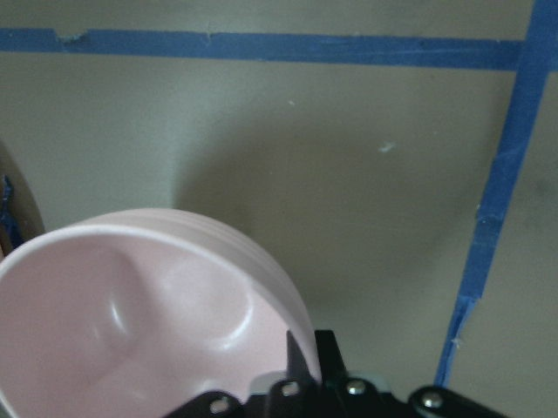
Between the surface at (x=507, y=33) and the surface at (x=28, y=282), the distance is 18.8 cm.
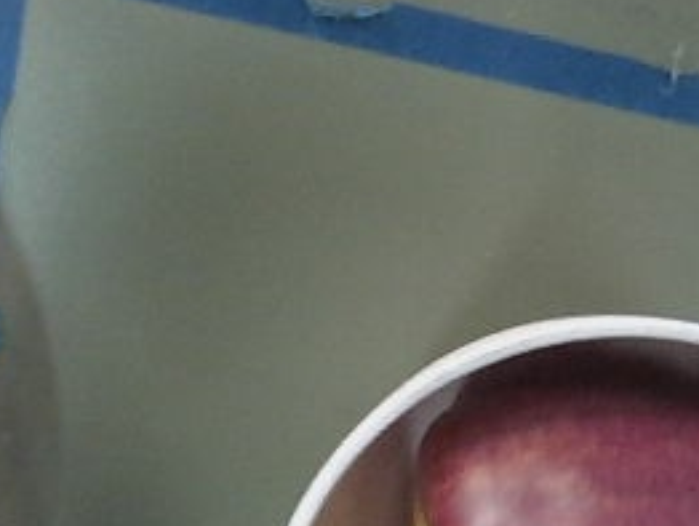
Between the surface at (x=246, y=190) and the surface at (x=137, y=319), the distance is 3.3 cm.
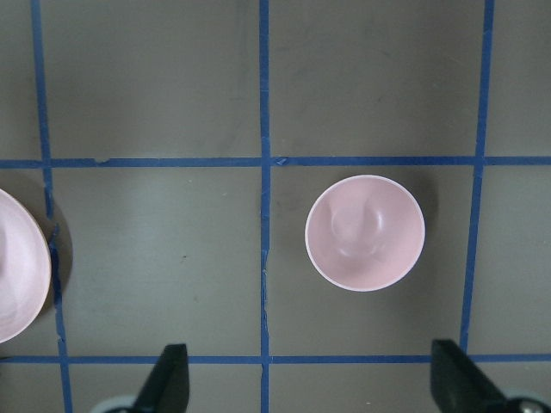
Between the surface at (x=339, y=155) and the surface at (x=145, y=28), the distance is 24.4 cm.
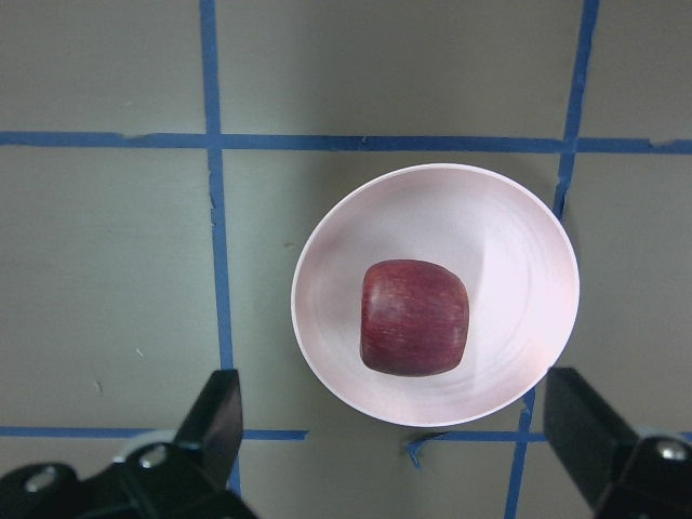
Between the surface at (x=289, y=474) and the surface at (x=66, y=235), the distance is 25.6 cm.
